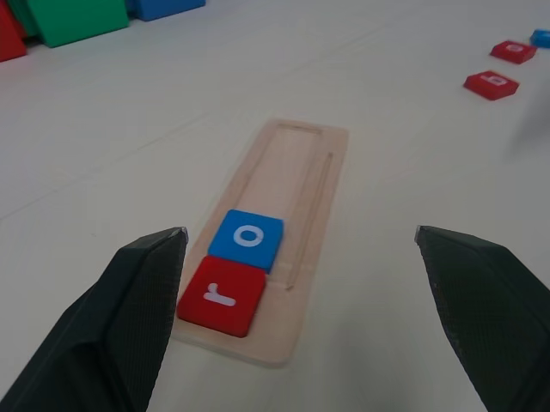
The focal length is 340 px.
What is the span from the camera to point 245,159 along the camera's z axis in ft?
0.71

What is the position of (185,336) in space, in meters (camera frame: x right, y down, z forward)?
(-0.035, 0.050, 0.130)

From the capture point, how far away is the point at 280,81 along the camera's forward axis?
0.30 meters

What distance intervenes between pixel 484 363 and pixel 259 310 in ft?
0.28

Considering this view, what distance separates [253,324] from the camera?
13.4cm

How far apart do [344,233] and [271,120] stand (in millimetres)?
114

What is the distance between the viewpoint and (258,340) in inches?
5.11

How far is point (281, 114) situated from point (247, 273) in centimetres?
15.1

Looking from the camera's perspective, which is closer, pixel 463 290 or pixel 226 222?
pixel 463 290

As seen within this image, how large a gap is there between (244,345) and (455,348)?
7.4 cm

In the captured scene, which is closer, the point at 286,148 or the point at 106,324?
the point at 106,324

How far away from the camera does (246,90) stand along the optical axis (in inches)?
11.20

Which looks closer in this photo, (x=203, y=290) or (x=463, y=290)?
(x=463, y=290)

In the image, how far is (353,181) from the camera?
20.7 cm

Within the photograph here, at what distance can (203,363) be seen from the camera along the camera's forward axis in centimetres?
12.5

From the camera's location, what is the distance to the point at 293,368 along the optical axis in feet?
0.41

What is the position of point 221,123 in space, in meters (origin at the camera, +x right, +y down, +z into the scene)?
(-0.040, -0.062, 0.249)

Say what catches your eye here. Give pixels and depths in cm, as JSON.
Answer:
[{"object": "wooden tray", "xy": [296, 180], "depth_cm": 20.3}]
